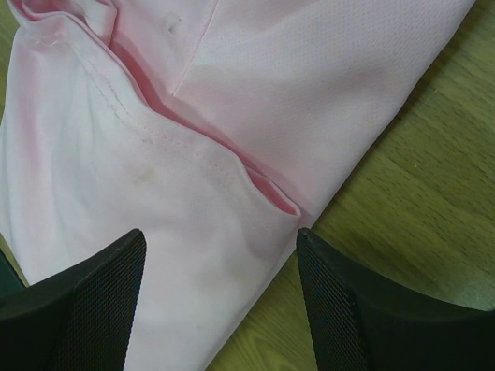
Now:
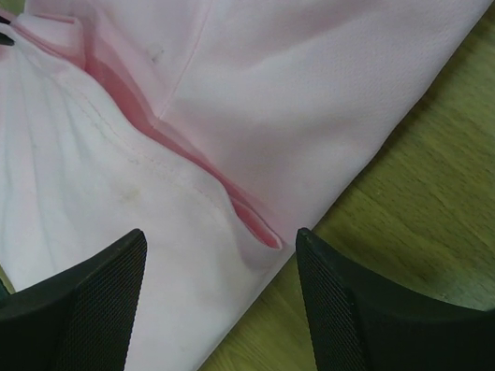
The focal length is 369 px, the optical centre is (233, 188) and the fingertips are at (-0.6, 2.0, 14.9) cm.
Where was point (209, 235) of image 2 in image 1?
[225, 210]
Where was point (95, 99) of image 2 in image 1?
[113, 80]
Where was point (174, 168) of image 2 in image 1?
[187, 144]
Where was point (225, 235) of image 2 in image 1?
[242, 208]
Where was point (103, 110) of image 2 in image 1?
[118, 91]
